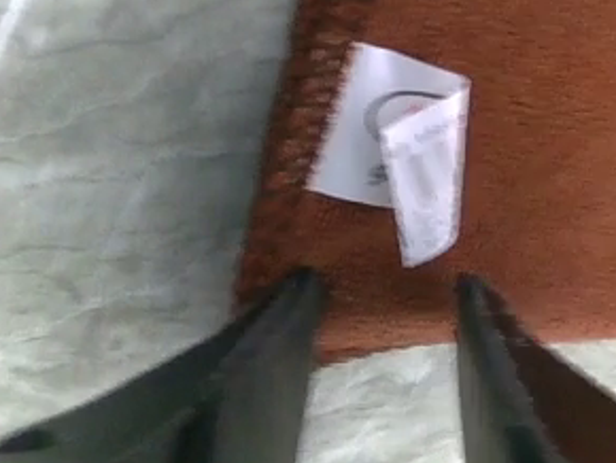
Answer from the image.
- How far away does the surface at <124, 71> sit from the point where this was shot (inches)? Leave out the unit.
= 4.7
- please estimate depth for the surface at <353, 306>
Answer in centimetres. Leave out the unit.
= 15.7
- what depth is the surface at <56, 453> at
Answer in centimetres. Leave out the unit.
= 7.3
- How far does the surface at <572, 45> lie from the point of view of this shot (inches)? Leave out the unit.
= 5.3
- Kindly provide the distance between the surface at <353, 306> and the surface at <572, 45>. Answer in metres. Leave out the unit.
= 0.062
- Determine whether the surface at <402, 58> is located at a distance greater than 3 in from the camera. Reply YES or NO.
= YES
